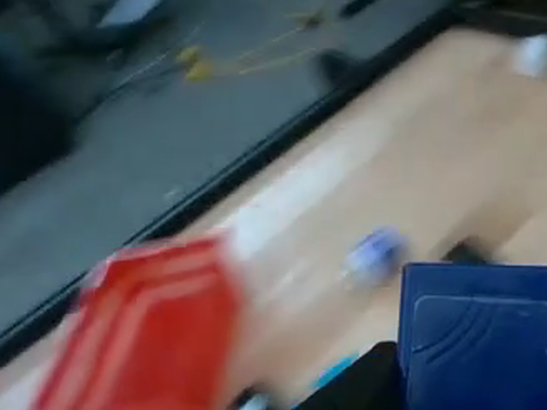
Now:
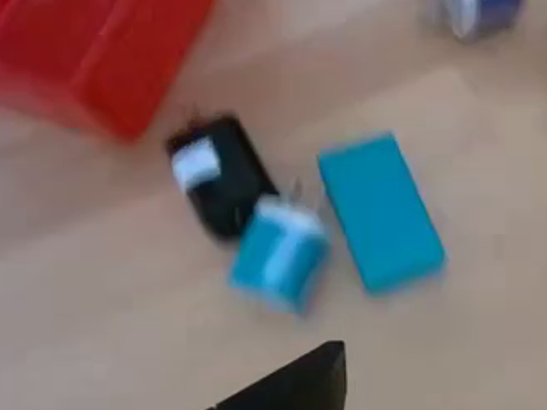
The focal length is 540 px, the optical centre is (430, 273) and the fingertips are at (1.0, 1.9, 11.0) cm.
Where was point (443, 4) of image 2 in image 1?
[361, 271]
